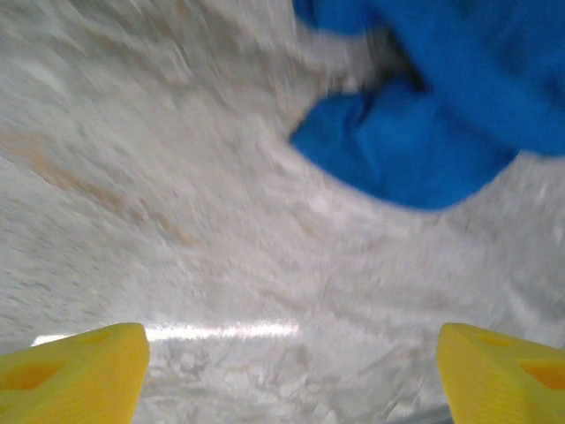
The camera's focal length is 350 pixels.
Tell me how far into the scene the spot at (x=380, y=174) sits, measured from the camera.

27.9 cm

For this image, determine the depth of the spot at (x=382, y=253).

30.5 cm

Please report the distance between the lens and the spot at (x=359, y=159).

26.9 cm

